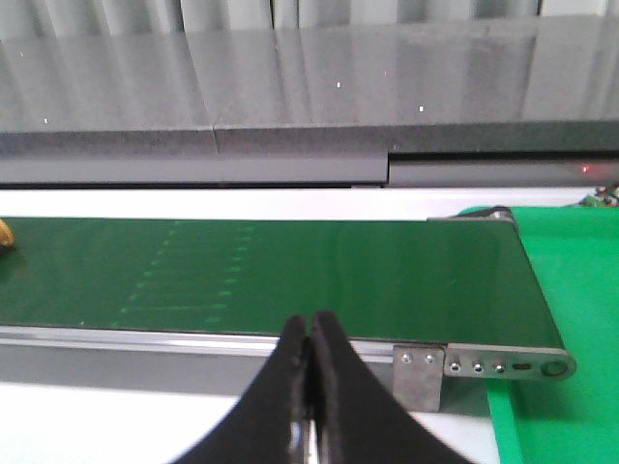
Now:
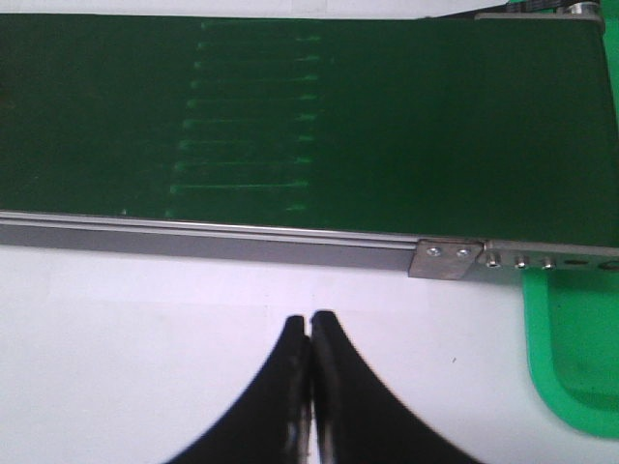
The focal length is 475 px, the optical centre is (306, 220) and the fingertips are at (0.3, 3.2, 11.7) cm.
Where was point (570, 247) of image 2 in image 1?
[511, 347]
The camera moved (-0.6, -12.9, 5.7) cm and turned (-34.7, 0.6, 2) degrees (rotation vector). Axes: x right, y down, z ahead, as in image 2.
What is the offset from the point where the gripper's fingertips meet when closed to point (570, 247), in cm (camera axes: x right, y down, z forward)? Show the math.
In image 1: (511, 347)
Lens distortion: small
Without the rotation = (511, 347) rotated by (34.7, -0.6, -2) degrees = (510, 42)
Parallax in y = 42 - 247 = -205 px
Pixels from centre = 42 - 220 = -178 px
Depth = (focal length · move down - pixels from centre · move ahead) / parallax = (475 · (-12.9) - (-178) · 5.7) / (-205) = (-6127.5 - (-1014.6)) / (-205) = -5112.9 / (-205) = 24.9 cm
Right of the camera ≈ 13.6 cm
Down from the camera ≈ 1.4 cm
Offset = (right, down, depth) - fingertips = (13.6, 1.4, 24.9) - (0.3, 3.2, 11.7) = (13.3, -1.8, 13.2) cm
Between the fingers? no
